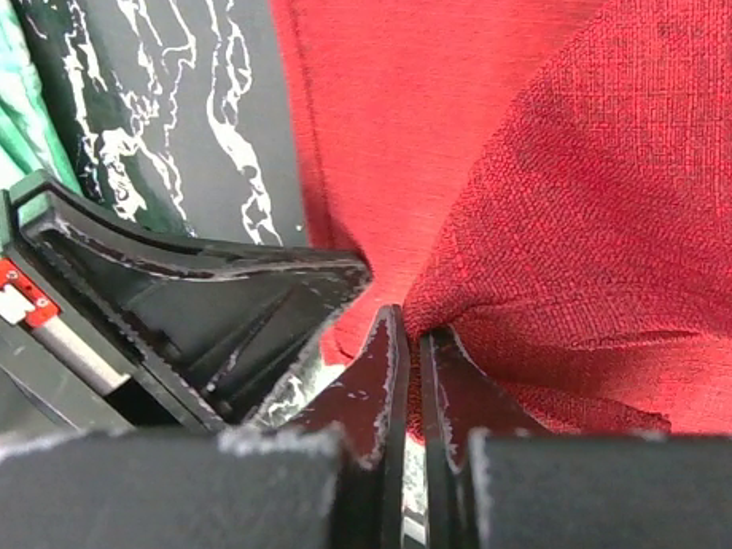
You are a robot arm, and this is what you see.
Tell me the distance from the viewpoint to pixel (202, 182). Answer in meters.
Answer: 0.291 meters.
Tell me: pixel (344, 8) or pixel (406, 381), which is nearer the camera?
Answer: Pixel (406, 381).
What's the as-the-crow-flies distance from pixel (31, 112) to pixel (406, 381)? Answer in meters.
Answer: 0.292 meters.
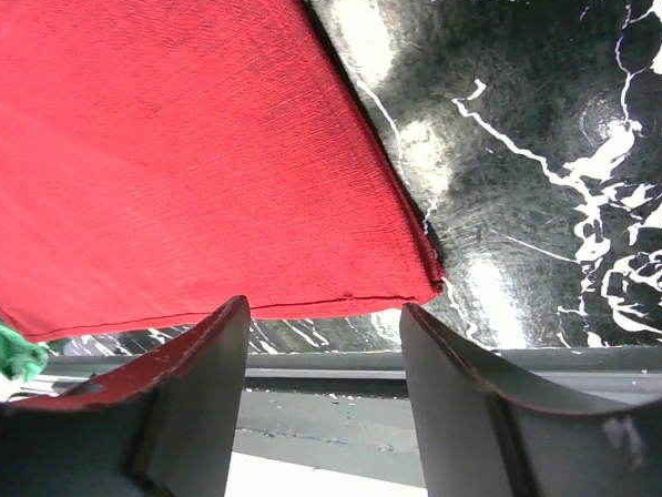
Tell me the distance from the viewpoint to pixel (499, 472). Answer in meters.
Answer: 0.062 meters.
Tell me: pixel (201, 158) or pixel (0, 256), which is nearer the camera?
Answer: Pixel (201, 158).
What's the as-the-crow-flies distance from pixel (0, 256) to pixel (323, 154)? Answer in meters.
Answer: 0.346 meters.
